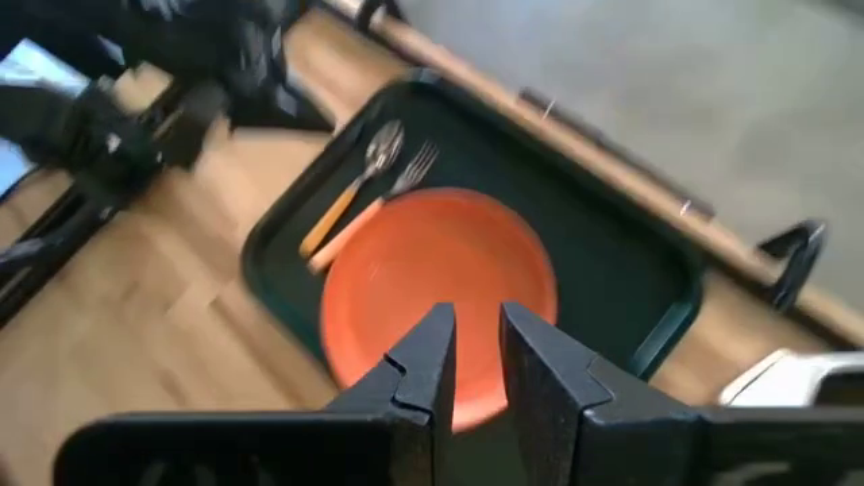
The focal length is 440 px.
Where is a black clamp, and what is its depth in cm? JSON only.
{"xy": [797, 245], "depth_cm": 42.6}
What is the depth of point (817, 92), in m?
1.338
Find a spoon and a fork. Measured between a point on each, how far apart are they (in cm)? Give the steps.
Spoon: at (385, 146), depth: about 55.1 cm
Fork: at (415, 170), depth: about 54.7 cm
Offset in the image plane: about 4.9 cm
Depth offset = 55.1 - 54.7 = 0.4 cm
Total distance = sqrt(offset in the image plane^2 + depth offset^2) = sqrt(4.9^2 + 0.4^2) = 4.9 cm
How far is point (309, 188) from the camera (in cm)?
55.9
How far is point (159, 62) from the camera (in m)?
0.298
